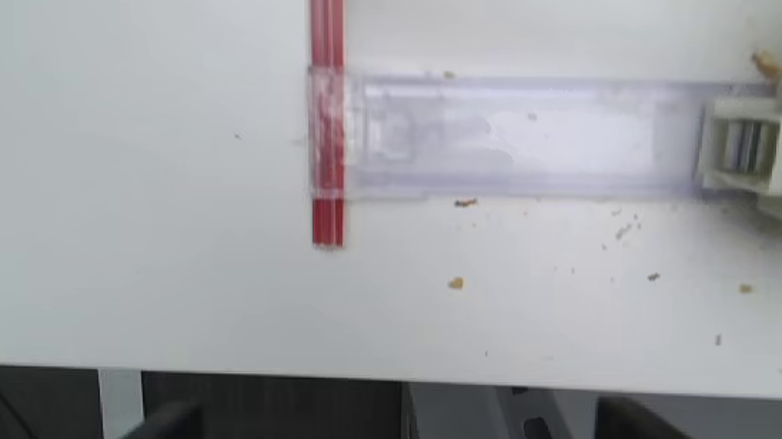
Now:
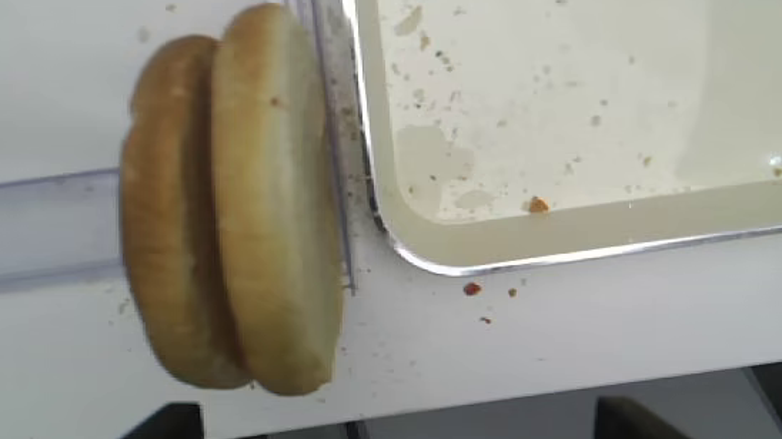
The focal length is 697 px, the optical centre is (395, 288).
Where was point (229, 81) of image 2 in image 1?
out of view
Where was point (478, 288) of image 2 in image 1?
out of view
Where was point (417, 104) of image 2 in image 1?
out of view
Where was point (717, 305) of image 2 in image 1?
out of view
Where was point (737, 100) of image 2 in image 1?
out of view
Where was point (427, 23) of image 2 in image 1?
out of view
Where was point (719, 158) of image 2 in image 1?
out of view
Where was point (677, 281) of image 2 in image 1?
out of view
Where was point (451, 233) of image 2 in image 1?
out of view
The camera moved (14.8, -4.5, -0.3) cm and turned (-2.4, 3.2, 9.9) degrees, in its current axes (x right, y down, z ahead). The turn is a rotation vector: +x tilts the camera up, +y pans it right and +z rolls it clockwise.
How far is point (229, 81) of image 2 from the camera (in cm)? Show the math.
Match in image 1: out of view, so can't triangulate
Estimated depth ≈ 13.6 cm
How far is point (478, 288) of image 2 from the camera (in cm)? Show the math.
Match in image 1: out of view, so can't triangulate
Estimated depth ≈ 24.6 cm
